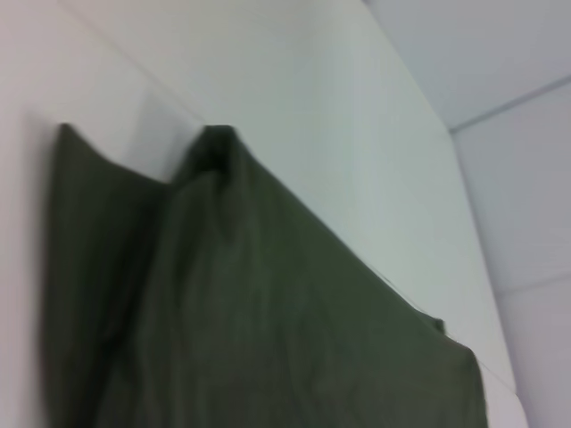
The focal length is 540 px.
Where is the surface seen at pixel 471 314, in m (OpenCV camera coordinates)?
(0.289, 0.146, 0.824)

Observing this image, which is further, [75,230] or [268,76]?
[268,76]

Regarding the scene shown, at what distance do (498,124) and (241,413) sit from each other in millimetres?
1002

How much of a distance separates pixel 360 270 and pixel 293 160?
124mm

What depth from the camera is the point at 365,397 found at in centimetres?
42.6

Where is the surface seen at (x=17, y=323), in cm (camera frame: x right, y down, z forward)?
(-10.4, 4.2, 21.8)

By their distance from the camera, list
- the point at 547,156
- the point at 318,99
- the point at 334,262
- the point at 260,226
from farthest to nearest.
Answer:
the point at 547,156 > the point at 318,99 > the point at 334,262 > the point at 260,226

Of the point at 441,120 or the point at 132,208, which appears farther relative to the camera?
the point at 441,120

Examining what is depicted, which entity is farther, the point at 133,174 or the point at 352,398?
the point at 352,398

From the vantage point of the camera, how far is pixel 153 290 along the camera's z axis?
279 millimetres

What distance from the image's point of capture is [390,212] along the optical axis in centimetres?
67.3

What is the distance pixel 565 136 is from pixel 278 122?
0.770m

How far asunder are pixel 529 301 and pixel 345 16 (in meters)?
0.582

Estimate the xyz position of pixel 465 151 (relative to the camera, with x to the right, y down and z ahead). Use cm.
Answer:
(39.3, -14.0, 115.8)

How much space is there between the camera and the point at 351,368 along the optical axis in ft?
1.409

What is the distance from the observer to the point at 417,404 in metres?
0.500

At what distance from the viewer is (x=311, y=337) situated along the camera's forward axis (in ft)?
1.308

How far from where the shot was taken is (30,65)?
0.275 m

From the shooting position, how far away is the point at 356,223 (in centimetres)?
56.7

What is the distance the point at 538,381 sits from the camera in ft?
2.955

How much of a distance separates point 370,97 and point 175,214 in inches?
21.22

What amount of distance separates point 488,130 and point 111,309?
1.049m

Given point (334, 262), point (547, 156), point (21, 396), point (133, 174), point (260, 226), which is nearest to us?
point (21, 396)
